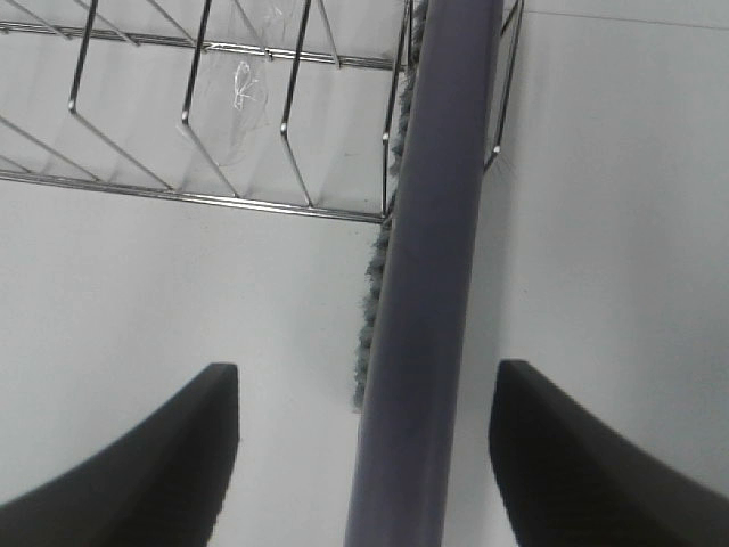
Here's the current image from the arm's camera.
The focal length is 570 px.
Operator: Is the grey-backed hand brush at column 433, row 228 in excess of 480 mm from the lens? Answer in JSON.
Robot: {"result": false}
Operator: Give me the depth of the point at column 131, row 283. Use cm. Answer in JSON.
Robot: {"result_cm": 30.0}
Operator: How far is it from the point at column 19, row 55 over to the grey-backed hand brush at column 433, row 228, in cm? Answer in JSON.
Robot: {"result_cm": 25.9}
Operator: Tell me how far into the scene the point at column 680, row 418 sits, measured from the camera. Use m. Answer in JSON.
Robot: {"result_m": 0.283}
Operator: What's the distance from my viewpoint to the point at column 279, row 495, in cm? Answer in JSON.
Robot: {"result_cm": 28.6}
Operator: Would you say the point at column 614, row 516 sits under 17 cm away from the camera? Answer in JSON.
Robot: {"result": true}
